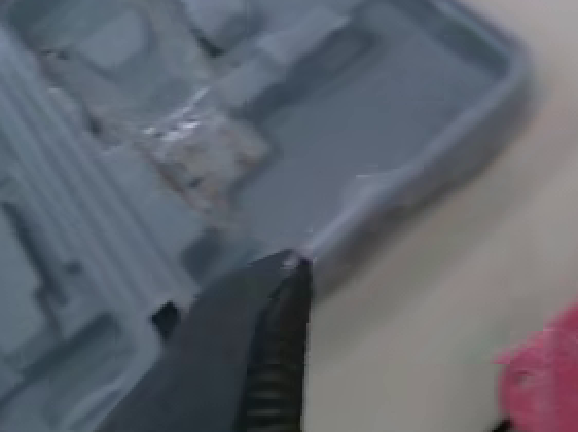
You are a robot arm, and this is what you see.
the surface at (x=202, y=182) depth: 26.6 centimetres.
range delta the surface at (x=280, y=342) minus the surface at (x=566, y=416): -9.3 centimetres.
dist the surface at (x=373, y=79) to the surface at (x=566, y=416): 13.2 centimetres.
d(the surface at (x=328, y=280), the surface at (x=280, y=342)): 15.0 centimetres.
